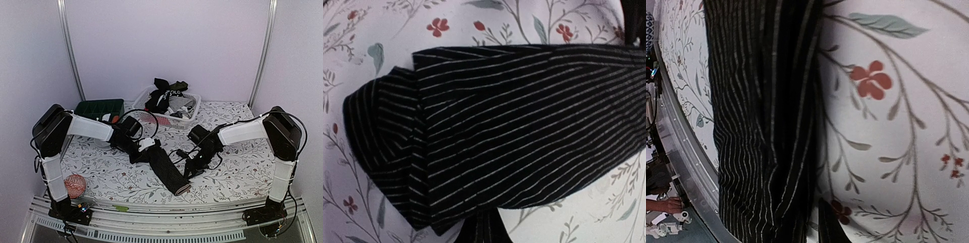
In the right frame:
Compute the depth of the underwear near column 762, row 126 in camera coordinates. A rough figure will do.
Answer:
I'd say 8 cm.
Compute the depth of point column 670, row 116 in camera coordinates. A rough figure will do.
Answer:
I'd say 29 cm.
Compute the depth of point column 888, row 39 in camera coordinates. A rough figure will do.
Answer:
I'd say 5 cm.
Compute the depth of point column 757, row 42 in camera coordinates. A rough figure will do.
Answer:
I'd say 7 cm.
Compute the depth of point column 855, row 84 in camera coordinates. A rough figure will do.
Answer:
I'd say 6 cm.
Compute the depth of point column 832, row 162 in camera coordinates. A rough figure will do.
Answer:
I'd say 8 cm.
